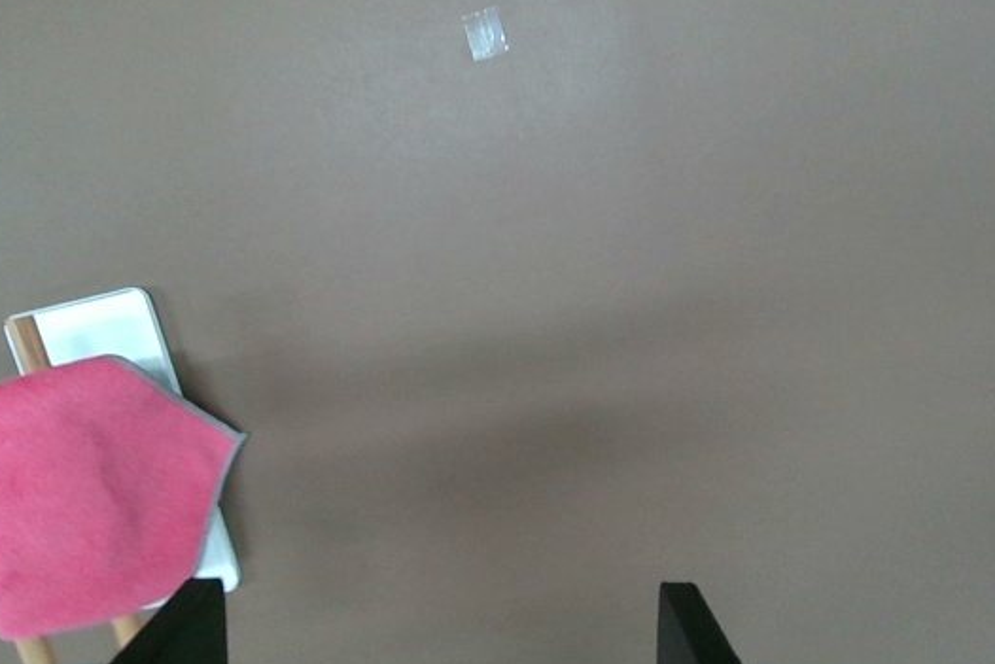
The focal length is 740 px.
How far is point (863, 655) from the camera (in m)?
0.578
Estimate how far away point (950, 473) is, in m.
0.551
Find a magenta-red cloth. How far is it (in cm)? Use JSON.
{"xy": [76, 471], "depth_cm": 43.4}
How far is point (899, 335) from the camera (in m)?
0.531
